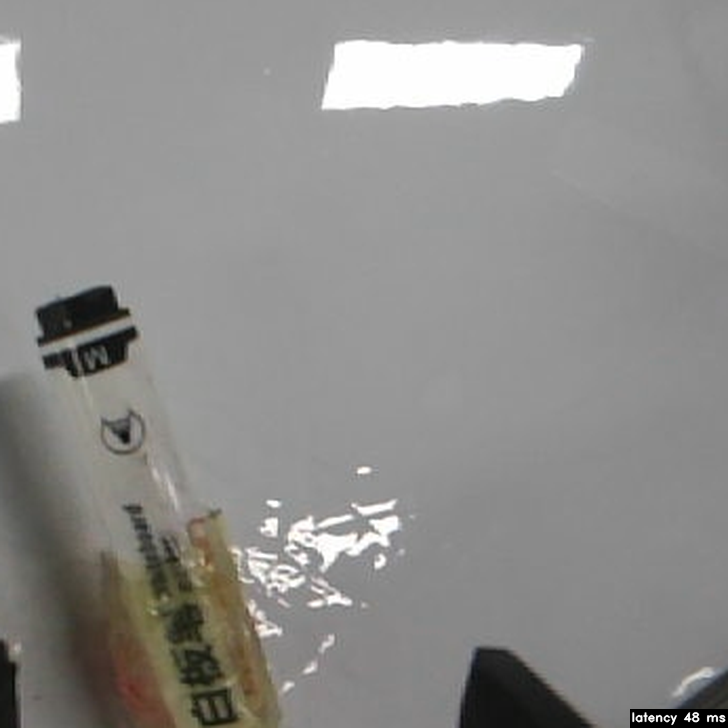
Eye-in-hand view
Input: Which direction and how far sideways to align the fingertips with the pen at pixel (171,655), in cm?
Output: 1.0 cm to the left
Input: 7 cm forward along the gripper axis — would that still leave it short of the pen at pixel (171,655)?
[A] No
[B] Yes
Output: [A]
